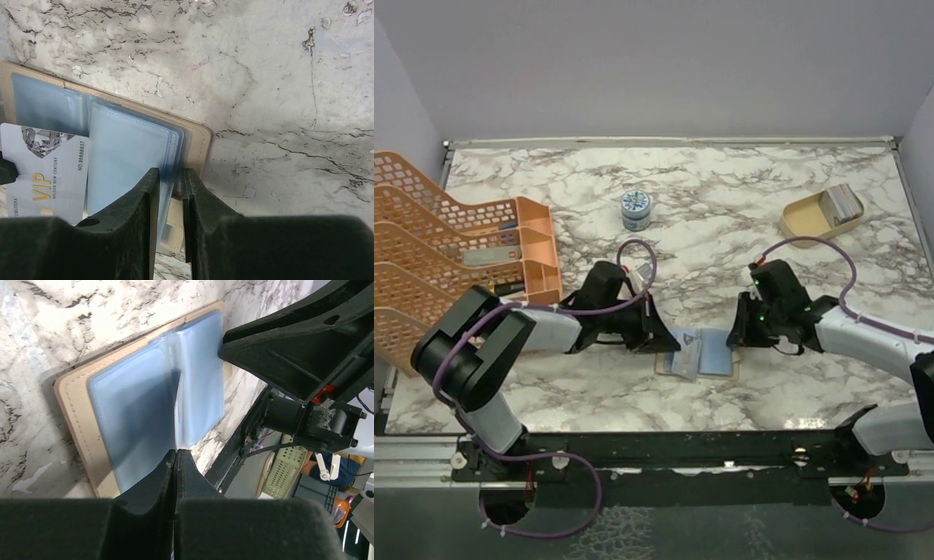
**Question:** How far is the pale card located at (48, 167) from where the picture was taken? Roughly is fine.
**Answer:** 171 millimeters

**Question:** How far is point (177, 259) from where the picture was taken? Roughly is fine.
**Answer:** 197 millimeters

**Question:** How far is point (4, 85) from where the picture was taken? Roughly is fine.
**Answer:** 183 millimeters

